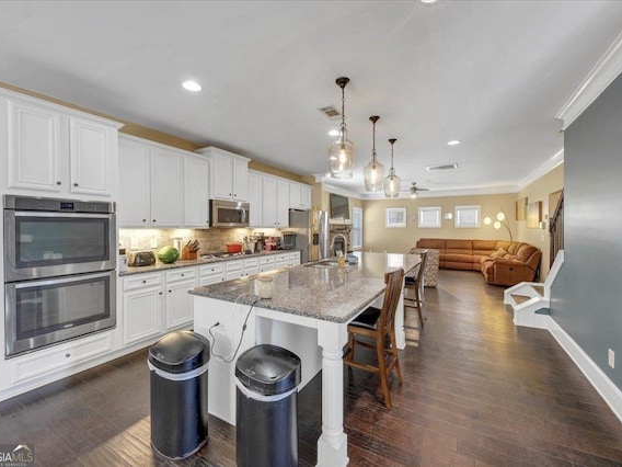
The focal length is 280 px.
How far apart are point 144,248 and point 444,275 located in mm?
7149

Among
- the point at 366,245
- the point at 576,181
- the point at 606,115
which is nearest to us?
the point at 606,115

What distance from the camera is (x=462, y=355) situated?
2917mm

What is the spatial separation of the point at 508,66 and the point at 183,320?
4126 millimetres

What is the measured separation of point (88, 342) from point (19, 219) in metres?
1.21

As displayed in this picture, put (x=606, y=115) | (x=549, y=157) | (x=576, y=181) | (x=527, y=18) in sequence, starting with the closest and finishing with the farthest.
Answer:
(x=527, y=18), (x=606, y=115), (x=576, y=181), (x=549, y=157)

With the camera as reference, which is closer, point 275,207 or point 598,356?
point 598,356

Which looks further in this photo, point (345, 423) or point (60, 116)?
point (60, 116)

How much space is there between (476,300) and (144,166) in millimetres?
5642

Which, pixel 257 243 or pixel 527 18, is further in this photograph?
pixel 257 243

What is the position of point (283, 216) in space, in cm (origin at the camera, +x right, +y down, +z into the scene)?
(-57, -35, 581)

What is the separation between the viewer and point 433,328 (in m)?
3.70

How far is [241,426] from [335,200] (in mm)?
7224

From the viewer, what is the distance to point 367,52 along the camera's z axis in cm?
206

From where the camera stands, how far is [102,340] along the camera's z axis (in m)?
2.74

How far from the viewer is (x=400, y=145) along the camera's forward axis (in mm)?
4367

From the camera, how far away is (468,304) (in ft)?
15.9

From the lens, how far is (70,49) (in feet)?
6.80

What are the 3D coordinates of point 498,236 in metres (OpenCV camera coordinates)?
(6.02, 0.09, 8.85)

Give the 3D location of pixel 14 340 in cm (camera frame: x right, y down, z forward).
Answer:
(-230, 83, 223)

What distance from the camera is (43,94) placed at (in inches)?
110

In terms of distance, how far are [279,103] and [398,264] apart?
2242 millimetres

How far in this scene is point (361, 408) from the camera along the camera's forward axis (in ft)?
6.88
